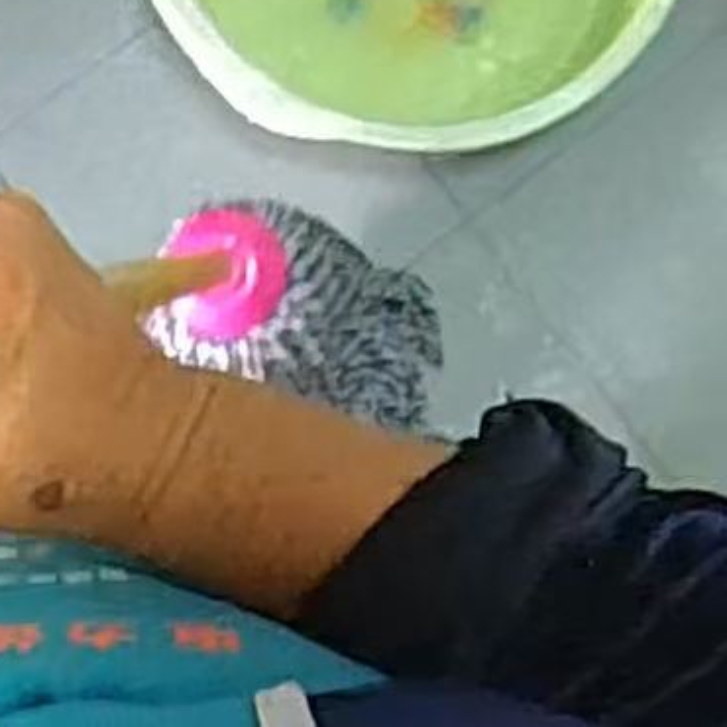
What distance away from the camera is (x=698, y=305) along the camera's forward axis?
132.6cm

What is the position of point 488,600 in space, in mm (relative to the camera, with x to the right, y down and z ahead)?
(28, 54, 351)

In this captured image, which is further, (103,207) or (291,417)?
(103,207)

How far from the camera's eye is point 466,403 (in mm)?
1288

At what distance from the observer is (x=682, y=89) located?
51.52 inches

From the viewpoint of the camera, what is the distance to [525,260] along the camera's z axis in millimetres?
1304

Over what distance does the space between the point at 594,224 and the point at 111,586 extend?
3.251ft

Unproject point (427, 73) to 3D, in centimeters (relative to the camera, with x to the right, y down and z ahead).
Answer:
(5.1, -24.1, 129.5)

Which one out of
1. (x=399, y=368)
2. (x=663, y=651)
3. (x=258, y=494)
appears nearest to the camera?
(x=663, y=651)

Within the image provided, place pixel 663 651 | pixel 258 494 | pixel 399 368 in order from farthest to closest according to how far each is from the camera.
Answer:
pixel 399 368 → pixel 258 494 → pixel 663 651

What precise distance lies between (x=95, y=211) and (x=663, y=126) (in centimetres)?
47.6

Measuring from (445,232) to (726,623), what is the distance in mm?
964

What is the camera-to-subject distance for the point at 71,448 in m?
0.359

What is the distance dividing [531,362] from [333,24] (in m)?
0.328

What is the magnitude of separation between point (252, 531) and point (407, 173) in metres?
0.930

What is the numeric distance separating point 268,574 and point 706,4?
1.039 meters

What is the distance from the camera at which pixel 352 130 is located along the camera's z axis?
116.7 centimetres

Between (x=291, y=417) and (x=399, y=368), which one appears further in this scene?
(x=399, y=368)

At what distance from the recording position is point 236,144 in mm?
1263

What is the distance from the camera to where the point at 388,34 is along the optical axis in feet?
4.222

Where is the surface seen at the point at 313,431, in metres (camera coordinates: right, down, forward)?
(-0.013, 0.017, 0.389)

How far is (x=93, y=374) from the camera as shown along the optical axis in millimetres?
360
